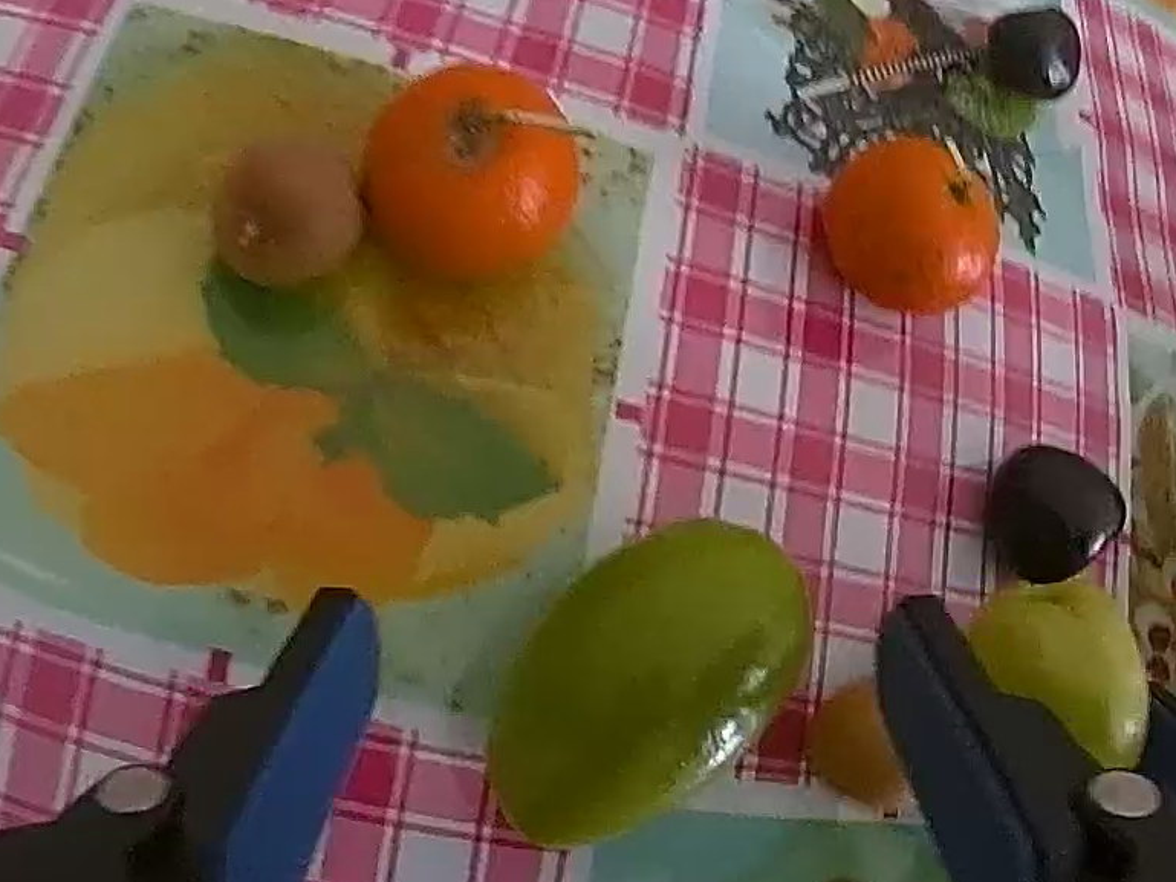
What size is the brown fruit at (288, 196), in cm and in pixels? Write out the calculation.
True size: about 2.4 cm
Opposite edges: (288, 139), (288, 285)
Apparent size = 285 - 139 = 146 px
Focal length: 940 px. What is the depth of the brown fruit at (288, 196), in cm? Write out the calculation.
Depth = focal length * true size / apparent size = 940 * 2.4 / 146 = 15.5 cm
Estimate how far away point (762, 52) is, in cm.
21.4
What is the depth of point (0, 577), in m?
0.125
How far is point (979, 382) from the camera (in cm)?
20.1
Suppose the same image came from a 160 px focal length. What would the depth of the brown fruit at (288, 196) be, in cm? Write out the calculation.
Depth = focal length * true size / apparent size = 160 * 2.4 / 146 = 2.6 cm
